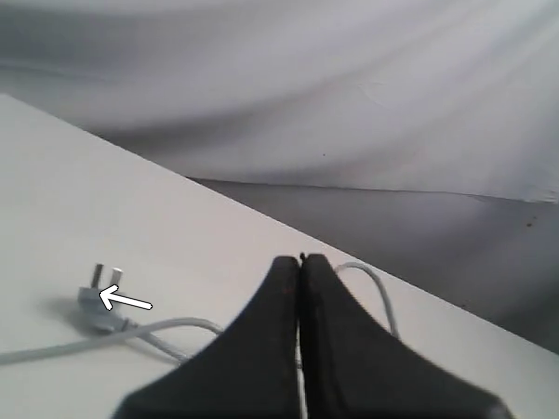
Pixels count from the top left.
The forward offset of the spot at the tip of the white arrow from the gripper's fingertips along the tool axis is 0.212 m.
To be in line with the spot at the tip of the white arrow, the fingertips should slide 0.156 m to the left.
